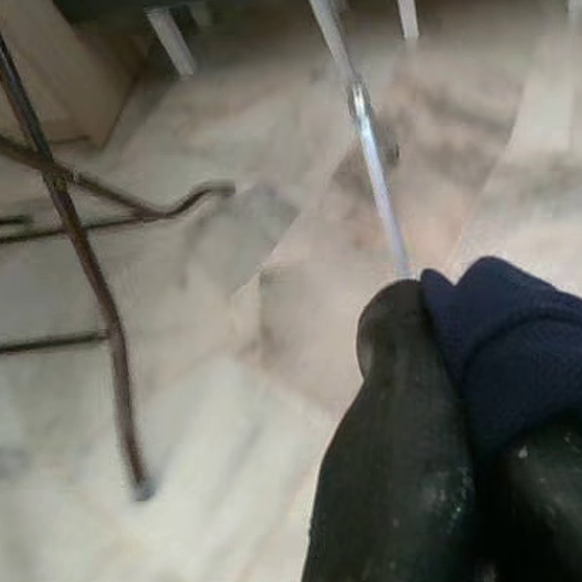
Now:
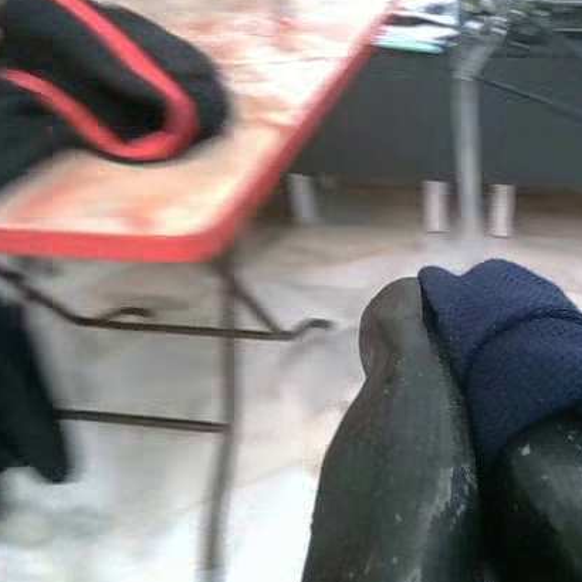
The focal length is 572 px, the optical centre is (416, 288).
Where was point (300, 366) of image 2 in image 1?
[205, 242]
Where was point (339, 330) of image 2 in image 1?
[242, 190]
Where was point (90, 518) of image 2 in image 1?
[8, 457]
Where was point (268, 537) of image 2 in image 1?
[200, 434]
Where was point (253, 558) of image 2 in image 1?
[188, 459]
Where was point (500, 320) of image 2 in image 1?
on the gripper
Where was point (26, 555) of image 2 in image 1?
out of view
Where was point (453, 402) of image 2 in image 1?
on the gripper
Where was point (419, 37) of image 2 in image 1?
out of view
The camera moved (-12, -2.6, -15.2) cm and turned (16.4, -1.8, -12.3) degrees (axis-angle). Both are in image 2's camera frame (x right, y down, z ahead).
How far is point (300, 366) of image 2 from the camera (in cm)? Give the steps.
Match in image 1: (205, 242)
Lens distortion: small
With the camera's turn undone = (205, 242) rotated by (-16.4, 1.8, 12.3) degrees = (221, 363)
Shift in x = 221 - 300 = -79 px
Pixels from centre = 221 - 416 = -195 px
Depth = (focal length * move right - pixels from centre * move ahead) / shift = (572 * (-12) - (-195) * (-15.2)) / (-79) = (-6864 - 2964) / (-79) = -9828 / (-79) = 124.4 cm
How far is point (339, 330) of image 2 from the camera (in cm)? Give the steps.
Match in image 1: (242, 190)
Lens distortion: small
With the camera's turn undone = (242, 190) rotated by (-16.4, 1.8, 12.3) degrees = (271, 322)
Shift in x = 271 - 339 = -68 px
Pixels from centre = 271 - 416 = -145 px
Depth = (focal length * move right - pixels from centre * move ahead) / shift = (572 * (-12) - (-145) * (-15.2)) / (-68) = (-6864 - 2204) / (-68) = -9068 / (-68) = 133.4 cm
